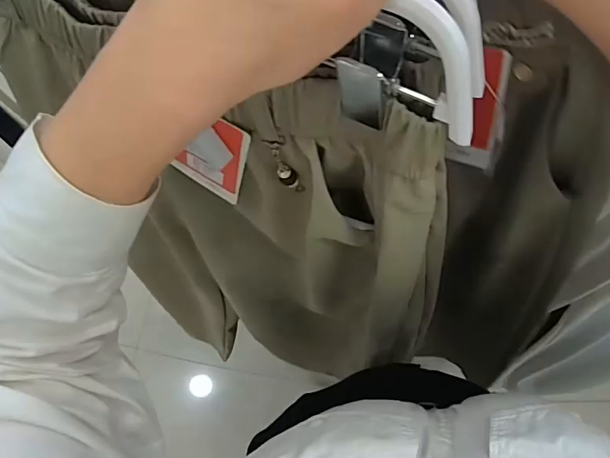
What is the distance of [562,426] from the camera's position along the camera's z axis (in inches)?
9.26

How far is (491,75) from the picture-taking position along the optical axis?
26.6 cm

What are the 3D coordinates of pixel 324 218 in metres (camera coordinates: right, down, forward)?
(0.012, -0.007, 0.301)

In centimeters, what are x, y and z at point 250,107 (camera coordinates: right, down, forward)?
(-2.6, -5.9, 22.8)

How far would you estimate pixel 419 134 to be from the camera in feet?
0.633

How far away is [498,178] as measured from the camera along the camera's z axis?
12.92 inches

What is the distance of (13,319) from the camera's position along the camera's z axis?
7.53 inches

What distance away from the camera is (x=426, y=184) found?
23.2 centimetres

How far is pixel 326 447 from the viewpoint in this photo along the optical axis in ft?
0.837

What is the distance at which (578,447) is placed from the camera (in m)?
0.219

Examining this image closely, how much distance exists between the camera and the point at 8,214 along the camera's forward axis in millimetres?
174
